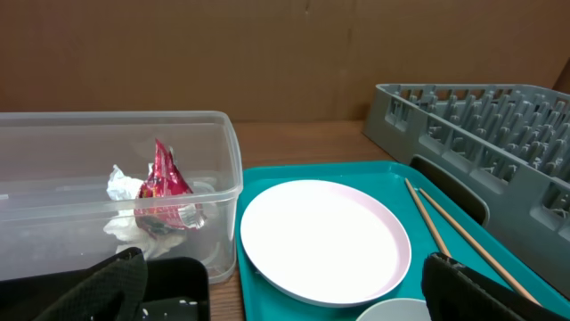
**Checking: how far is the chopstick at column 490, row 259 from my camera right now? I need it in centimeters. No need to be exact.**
around 33 cm

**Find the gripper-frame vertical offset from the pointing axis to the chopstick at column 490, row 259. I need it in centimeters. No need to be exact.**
down: 17 cm

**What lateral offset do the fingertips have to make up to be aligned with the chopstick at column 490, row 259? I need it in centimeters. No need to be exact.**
right: 23 cm

